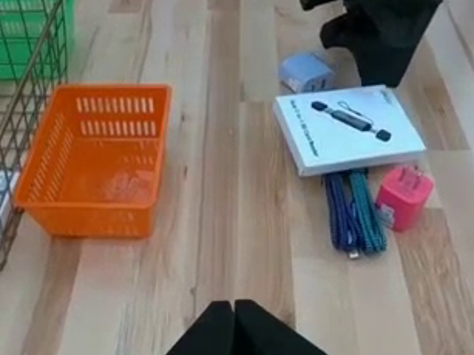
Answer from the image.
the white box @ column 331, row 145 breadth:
12 centimetres
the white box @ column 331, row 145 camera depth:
43 centimetres
